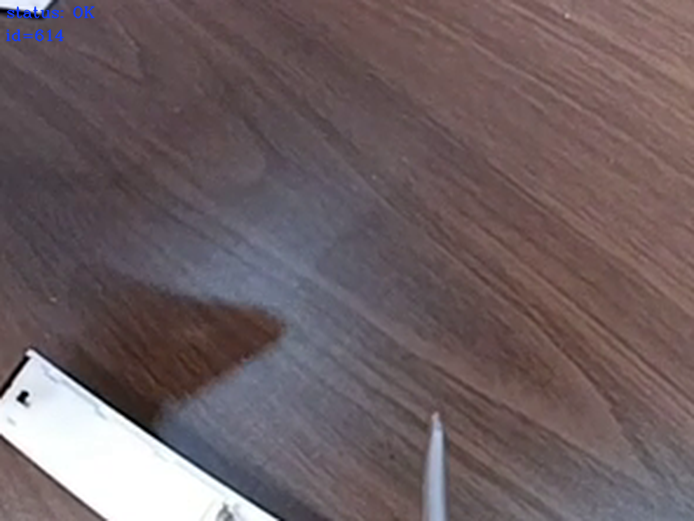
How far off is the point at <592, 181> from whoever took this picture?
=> roughly 0.281 m
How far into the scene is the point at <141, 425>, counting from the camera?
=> roughly 0.260 m
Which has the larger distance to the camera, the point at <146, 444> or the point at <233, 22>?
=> the point at <233, 22>
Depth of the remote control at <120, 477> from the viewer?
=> roughly 0.228 m
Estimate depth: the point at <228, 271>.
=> roughly 0.286 m
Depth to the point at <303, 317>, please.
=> roughly 0.271 m
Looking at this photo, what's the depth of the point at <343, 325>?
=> roughly 0.268 m
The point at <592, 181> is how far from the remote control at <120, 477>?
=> roughly 0.191 m
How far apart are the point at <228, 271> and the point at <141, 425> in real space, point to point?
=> roughly 0.064 m
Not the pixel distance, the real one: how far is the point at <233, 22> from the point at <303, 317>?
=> roughly 0.158 m
